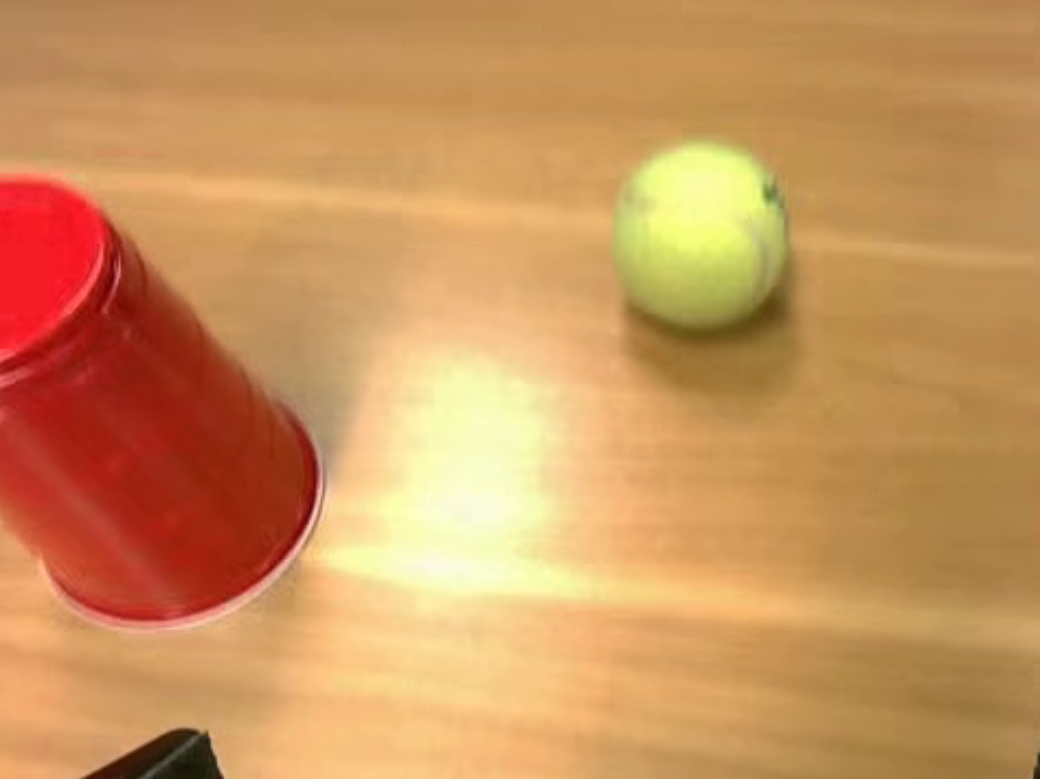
Does the ball have a width larger than 30 mm?
yes
What is the depth value of the ball in mm?
282
